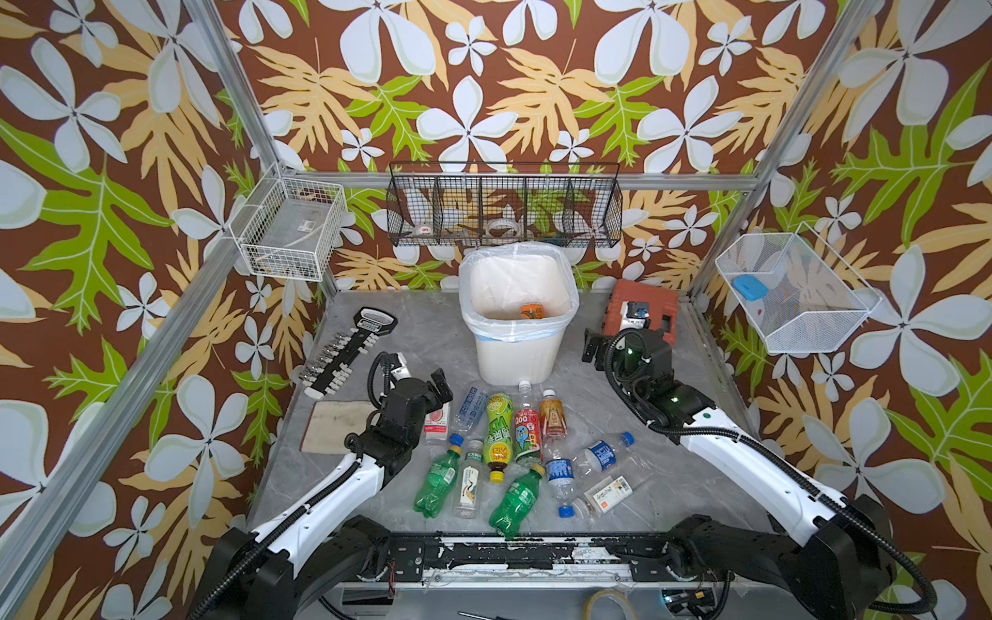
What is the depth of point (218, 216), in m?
0.748
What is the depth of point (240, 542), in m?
0.423
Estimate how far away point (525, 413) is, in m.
0.899
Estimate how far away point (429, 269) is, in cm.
120.4
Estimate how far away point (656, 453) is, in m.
0.899
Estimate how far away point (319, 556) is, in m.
0.553
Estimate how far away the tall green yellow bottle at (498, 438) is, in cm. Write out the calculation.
Real size ~ 20.8 cm
Endpoints: (496, 483), (499, 392)
Size in pixels = sqrt((499 - 496)**2 + (483 - 392)**2) = 91 px
Focal length ~ 380 px
Depth = focal length * real size / size in pixels = 380 * 20.8 / 91 = 86.9 cm
